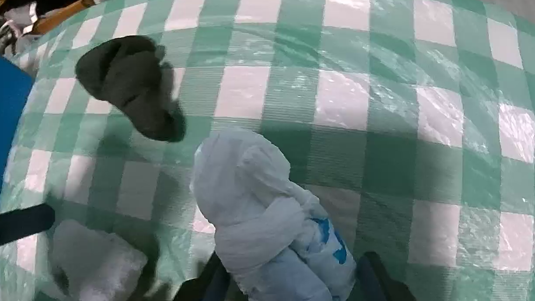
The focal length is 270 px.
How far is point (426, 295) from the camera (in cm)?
12.5
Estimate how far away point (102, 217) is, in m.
0.15
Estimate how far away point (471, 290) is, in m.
0.12
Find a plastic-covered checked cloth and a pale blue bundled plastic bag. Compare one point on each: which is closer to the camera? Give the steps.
Plastic-covered checked cloth: pixel (458, 140), depth ≈ 13.6 cm
Pale blue bundled plastic bag: pixel (278, 243), depth ≈ 9.2 cm
Compare the depths: 9.2 < 13.6
Closer: pale blue bundled plastic bag
